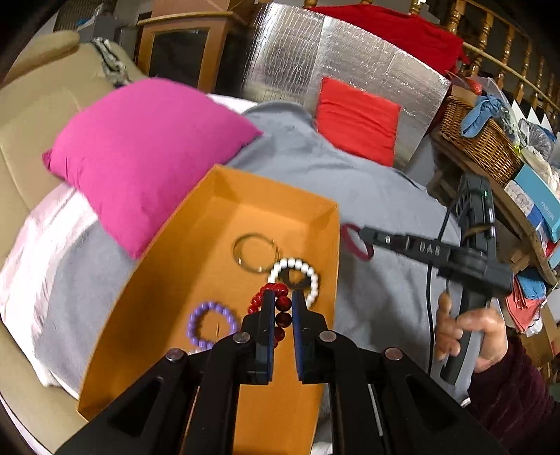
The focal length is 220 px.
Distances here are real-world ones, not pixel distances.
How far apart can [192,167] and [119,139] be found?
132 millimetres

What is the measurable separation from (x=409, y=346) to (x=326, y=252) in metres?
0.190

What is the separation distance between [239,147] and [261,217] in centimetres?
18.7

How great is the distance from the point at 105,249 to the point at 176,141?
194 millimetres

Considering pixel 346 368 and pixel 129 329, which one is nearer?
pixel 346 368

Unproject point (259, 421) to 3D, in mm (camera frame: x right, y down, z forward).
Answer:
(-20, 180, 157)

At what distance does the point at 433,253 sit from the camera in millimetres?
147

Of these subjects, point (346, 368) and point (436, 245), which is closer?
point (346, 368)

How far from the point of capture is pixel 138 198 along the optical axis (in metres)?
0.225

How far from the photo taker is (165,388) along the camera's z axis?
0.046m

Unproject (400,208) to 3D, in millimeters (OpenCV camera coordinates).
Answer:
(327, -86, 514)

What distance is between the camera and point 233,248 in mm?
278

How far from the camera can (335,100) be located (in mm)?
786

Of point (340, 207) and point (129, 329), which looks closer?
point (129, 329)

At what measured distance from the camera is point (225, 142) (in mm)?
366

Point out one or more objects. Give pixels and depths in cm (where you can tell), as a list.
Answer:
- wicker basket [480,140]
- open orange box [291,205]: 33.1 cm
- white bead bracelet [298,266]
- dark red cord bracelet [355,243]
- purple bead bracelet [210,320]
- silver foil panel [336,60]: 70.6 cm

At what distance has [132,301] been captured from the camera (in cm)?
17.1

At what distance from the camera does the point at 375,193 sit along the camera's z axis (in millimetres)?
528
